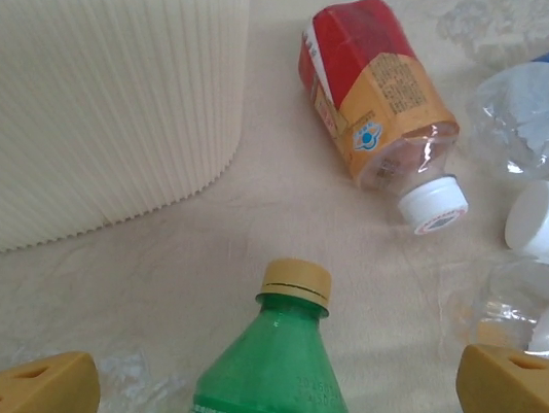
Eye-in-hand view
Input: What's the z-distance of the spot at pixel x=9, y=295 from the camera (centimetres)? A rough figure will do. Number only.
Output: 20
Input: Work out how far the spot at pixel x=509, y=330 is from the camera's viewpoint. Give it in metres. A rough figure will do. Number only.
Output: 0.19
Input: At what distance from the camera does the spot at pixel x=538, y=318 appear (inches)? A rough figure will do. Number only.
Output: 7
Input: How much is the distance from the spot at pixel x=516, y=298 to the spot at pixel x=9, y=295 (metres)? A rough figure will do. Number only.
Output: 0.25
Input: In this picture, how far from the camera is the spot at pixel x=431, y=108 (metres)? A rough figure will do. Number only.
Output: 0.20
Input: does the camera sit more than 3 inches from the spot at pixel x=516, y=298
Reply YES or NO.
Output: YES
